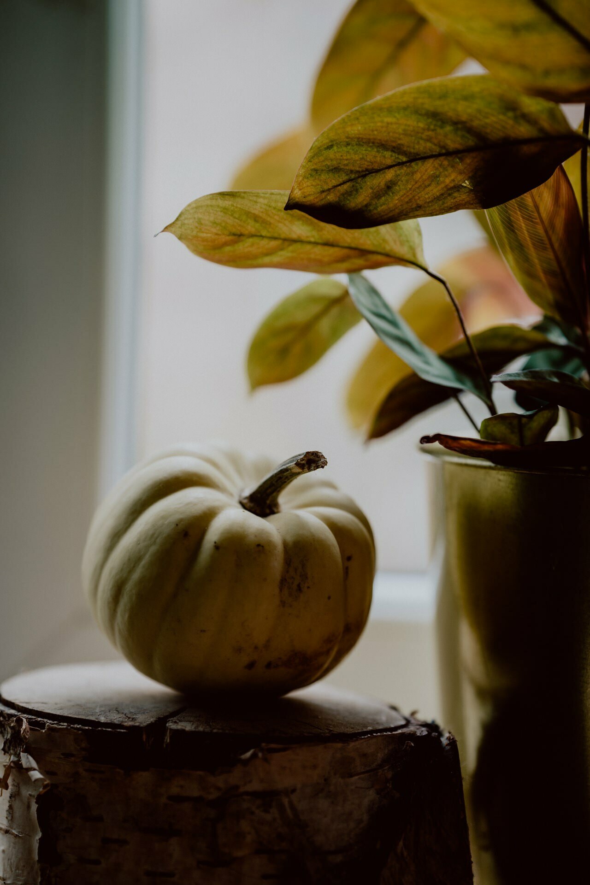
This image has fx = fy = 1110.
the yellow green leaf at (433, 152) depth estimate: 362mm
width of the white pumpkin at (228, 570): 104mm
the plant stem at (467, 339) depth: 432mm
